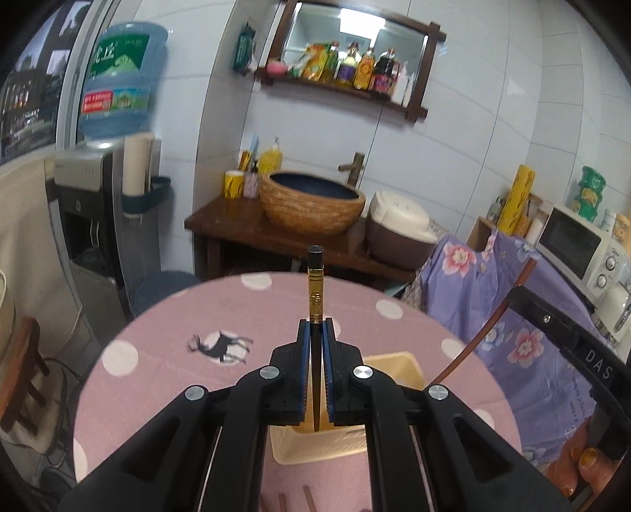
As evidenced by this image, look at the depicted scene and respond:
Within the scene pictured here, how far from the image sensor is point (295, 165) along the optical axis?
1.038 metres

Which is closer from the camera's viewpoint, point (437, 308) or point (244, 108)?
point (437, 308)

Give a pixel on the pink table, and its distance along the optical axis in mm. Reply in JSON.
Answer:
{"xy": [166, 315], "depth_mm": 373}

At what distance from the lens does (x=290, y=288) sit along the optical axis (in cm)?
53.9

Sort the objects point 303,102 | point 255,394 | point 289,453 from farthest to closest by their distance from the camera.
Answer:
point 303,102 → point 289,453 → point 255,394

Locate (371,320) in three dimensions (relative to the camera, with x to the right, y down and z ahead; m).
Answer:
(0.120, 0.120, 0.508)

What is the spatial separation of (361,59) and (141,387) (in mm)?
1203

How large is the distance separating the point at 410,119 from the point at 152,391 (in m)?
1.213

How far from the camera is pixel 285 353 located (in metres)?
0.091

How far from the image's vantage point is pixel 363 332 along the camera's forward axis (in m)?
0.469

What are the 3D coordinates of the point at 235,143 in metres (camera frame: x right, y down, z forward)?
(-0.356, -0.536, 0.932)

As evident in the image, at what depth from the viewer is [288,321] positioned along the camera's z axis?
1.474 feet

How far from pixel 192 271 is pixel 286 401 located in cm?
95.1

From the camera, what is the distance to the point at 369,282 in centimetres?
81.9

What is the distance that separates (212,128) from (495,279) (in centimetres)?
125.1

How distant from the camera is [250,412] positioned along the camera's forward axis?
57mm

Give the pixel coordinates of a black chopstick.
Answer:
(316, 284)

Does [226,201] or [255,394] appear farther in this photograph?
[226,201]

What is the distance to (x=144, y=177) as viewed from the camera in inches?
19.95
